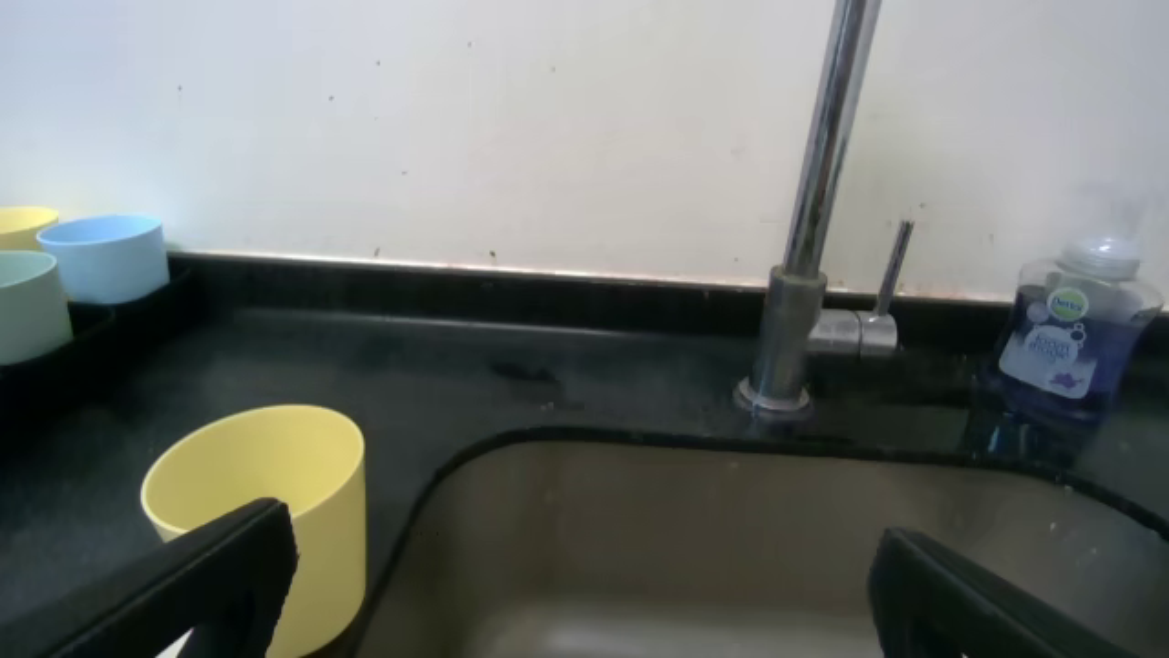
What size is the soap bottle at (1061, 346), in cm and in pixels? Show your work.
Actual span ≈ 13.6 cm
Endpoints: (1026, 415), (1117, 238)
Span in pixels = √((1117 - 1026)² + (415 - 238)²) = 199 px
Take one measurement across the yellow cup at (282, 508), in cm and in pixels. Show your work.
Actual span ≈ 9.8 cm
Endpoints: (209, 425), (362, 597)
Span in pixels = √((362 - 209)² + (597 - 425)²) = 230 px
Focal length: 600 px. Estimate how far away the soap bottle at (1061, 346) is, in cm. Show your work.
Depth = focal length · actual span / span in pixels = 600 · 13.6 / 199 = 41.0 cm
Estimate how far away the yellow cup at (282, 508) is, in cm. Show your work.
Depth = focal length · actual span / span in pixels = 600 · 9.8 / 230 = 25.6 cm
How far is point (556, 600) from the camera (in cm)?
45.2
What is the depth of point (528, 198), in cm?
48.2
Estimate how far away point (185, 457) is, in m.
0.238
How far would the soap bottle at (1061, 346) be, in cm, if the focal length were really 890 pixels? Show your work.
Depth = focal length · actual span / span in pixels = 890 · 13.6 / 199 = 60.8 cm
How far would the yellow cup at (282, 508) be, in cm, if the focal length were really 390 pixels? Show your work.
Depth = focal length · actual span / span in pixels = 390 · 9.8 / 230 = 16.6 cm
